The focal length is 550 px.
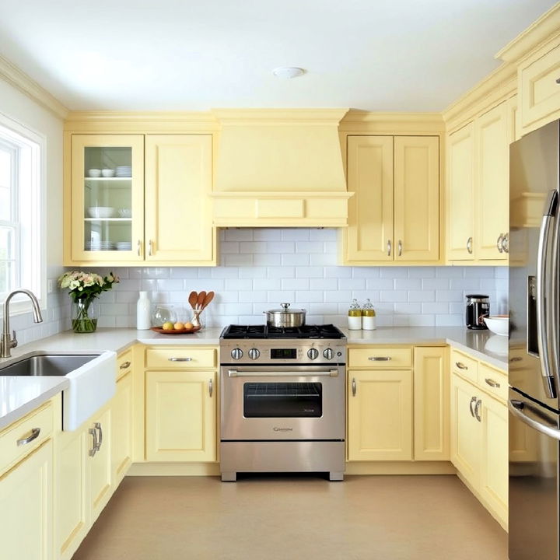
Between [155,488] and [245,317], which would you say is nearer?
[155,488]

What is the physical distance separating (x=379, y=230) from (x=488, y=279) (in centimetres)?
98

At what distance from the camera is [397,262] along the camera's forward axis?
389 centimetres

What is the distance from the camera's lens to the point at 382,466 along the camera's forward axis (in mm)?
3695

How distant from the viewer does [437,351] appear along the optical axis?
361cm

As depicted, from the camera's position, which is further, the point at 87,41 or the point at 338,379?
the point at 338,379

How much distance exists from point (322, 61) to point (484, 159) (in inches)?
45.9

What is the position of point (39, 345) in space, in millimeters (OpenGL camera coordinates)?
(-1388, -379, -3184)

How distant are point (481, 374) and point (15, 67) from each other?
2993 mm

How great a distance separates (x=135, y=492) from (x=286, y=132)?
2.52 m

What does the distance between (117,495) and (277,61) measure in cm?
268

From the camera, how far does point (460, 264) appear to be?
144 inches

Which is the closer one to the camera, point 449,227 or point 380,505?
point 380,505

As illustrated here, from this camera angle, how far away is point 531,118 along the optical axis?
235 cm

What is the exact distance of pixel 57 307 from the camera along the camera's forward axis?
3793mm

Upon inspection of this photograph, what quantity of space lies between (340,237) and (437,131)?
100cm

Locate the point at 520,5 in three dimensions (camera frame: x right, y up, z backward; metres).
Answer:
(1.00, 1.14, -2.29)

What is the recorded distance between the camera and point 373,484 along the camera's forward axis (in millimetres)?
3537

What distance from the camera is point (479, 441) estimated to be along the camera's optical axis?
3.01 metres

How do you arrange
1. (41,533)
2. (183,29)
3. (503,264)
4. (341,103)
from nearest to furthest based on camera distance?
(41,533) < (183,29) < (503,264) < (341,103)

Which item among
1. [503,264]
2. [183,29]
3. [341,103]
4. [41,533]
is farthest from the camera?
[341,103]

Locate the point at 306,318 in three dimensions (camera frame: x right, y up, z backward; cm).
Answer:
(20, -29, -418)

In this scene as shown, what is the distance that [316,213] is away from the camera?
3664 mm
